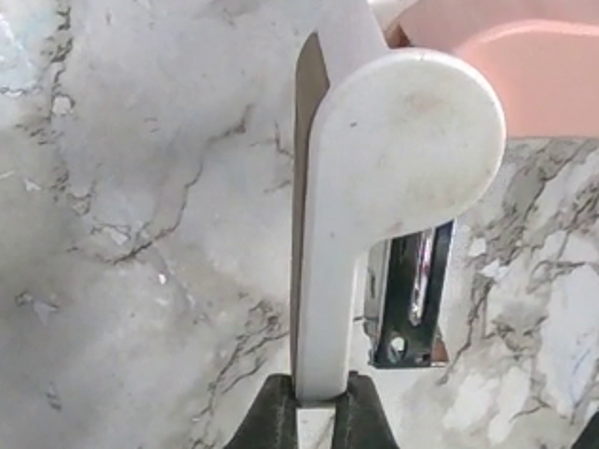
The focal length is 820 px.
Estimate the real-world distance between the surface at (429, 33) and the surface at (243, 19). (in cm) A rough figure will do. ~11cm
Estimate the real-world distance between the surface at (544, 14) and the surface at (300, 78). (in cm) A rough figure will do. ~4cm
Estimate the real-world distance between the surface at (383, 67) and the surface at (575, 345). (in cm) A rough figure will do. ~21cm
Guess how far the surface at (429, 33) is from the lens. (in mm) ~106mm
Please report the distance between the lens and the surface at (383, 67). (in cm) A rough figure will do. ~10cm
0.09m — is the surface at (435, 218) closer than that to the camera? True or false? false
